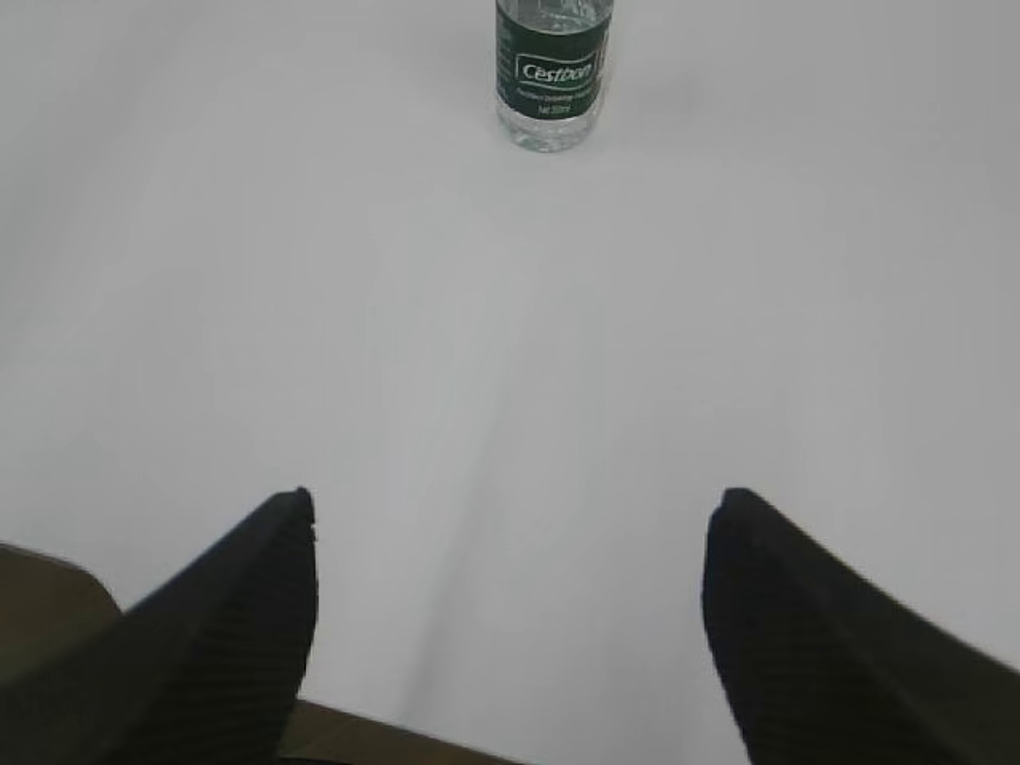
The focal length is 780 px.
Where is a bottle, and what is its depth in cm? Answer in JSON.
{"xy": [552, 75], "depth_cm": 40.3}
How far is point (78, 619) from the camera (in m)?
0.311
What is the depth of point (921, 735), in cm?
6.5
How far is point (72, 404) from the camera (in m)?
0.365
